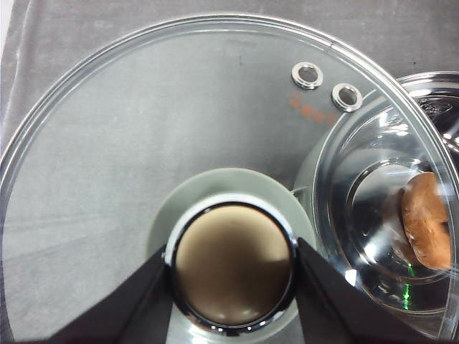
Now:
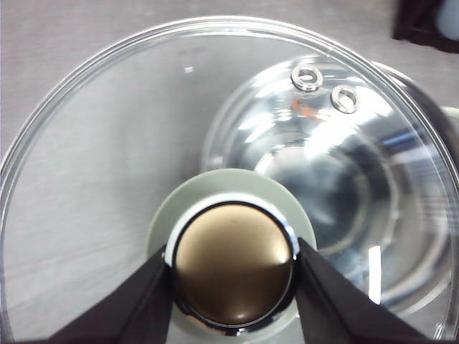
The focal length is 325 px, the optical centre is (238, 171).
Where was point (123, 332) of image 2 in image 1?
on the gripper
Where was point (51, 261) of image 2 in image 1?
[141, 232]
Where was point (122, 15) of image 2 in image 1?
[237, 10]
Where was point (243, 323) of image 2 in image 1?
moved
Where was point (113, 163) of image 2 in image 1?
[209, 150]
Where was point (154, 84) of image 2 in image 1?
[258, 80]
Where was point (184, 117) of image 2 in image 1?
[283, 116]
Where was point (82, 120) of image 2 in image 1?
[187, 106]
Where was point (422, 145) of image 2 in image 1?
out of view
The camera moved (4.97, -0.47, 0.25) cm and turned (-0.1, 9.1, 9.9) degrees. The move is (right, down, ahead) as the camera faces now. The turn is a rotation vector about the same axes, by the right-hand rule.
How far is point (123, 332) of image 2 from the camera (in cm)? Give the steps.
Match in image 1: it moves with the camera, so can't triangulate
Depth by eye ≈ 7.0 cm
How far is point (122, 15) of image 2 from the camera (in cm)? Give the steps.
Match in image 1: (237, 10)
Lens distortion: small
Corrected for the turn = (237, 10) rotated by (0.1, -9.1, -9.9) degrees = (157, 13)
Parallax in x = 157 - 122 = 35 px
Pixels from centre = 157 - 238 = -81 px
Depth = (focal length × move right - pixels from centre × move ahead) / parallax = (325 × 4.97 - (-81) × 0.25) / 35 = (1615.25 - (-20.25)) / 35 = 1635.5 / 35 = 46.7 cm
